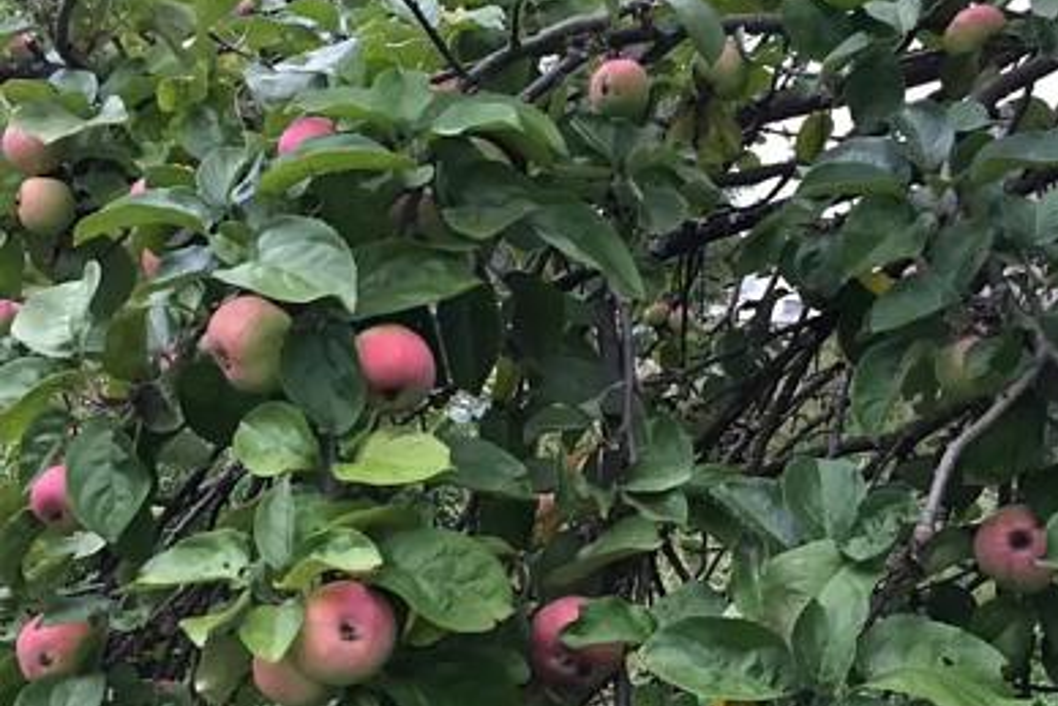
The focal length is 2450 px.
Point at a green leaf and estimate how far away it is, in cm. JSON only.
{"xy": [939, 669], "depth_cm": 122.8}
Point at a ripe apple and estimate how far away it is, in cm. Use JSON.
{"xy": [344, 633], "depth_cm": 125.7}
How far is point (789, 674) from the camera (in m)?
1.229
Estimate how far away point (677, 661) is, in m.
1.211
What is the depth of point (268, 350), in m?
1.315
